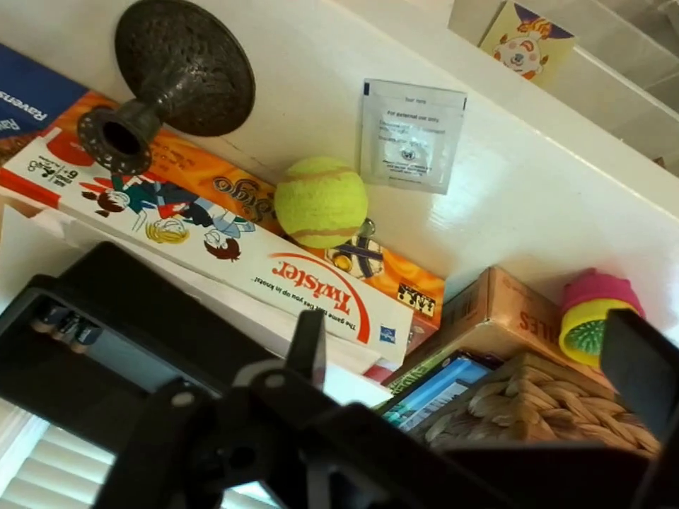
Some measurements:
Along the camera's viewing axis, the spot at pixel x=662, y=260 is 35.7 cm out.
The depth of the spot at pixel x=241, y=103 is 34.7 cm.
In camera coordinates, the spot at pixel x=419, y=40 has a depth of 31.1 cm.
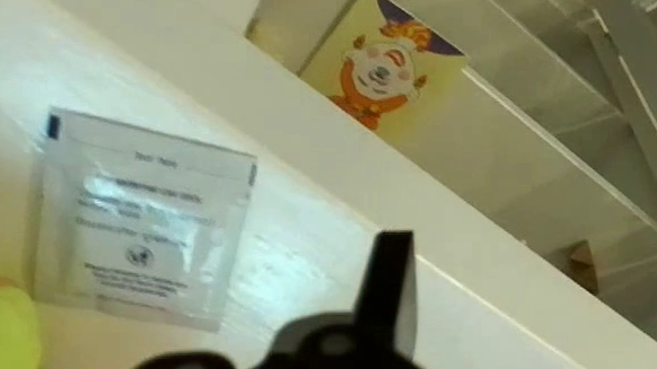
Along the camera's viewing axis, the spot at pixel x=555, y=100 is 99.4 cm out.
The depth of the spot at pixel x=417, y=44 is 66.2 cm.
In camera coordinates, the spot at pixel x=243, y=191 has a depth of 28.4 cm.
